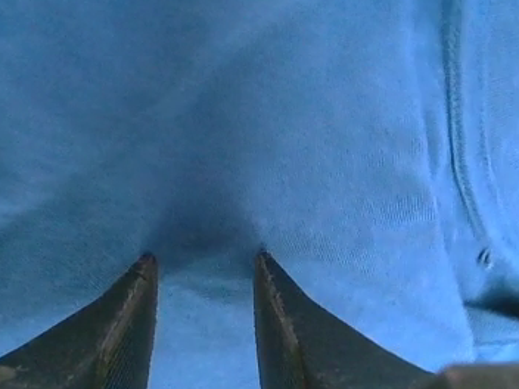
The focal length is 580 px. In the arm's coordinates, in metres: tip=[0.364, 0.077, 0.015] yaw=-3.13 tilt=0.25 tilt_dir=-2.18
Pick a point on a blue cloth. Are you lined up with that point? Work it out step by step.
Blue cloth: at (196, 47)
Where the gripper would land: (202, 260)
Error right in the image ≈ 0.001 m
Error up in the image ≈ 0.057 m
Image right, in the arm's axes = (cos(yaw), sin(yaw)) = (cos(-3.13), sin(-3.13)) = (-1.000, -0.012)
Image up, in the arm's axes = (-sin(yaw), cos(yaw)) = (0.012, -1.000)
Move = error right * image right + error up * image up = 0.001 * (-1.000, -0.012) + 0.057 * (0.012, -1.000) = (0.000, -0.057) m
Goal = tip + move = (0.364, 0.077) + (0.000, -0.057) = (0.364, 0.020) m
Length of the move = sqrt(0.000^2 + (-0.057)^2) = 0.057 m
Lined up (within 0.02 m)? 0.057 >= 0.02, so no
